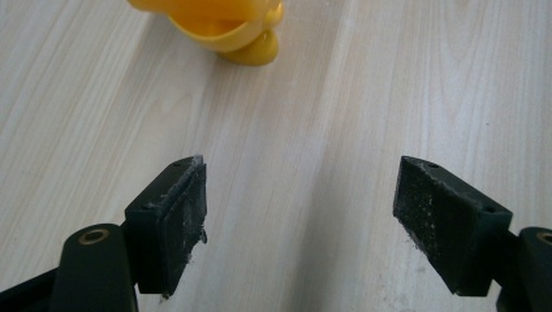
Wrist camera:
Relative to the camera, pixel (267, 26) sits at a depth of 15.4 cm.
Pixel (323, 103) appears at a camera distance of 18.1 cm.
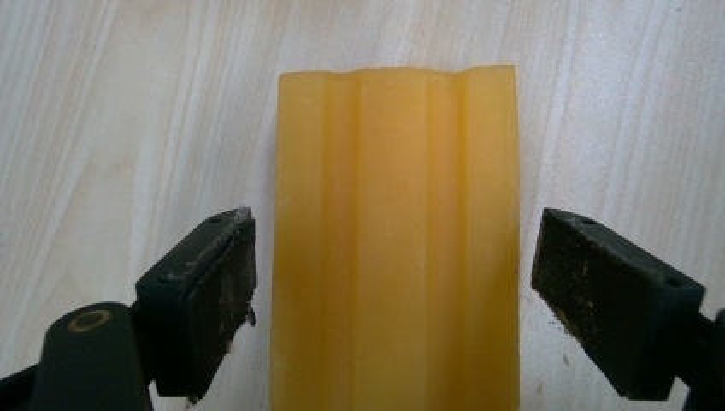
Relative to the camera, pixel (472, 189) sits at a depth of 10.3 cm.
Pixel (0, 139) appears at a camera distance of 15.6 cm.
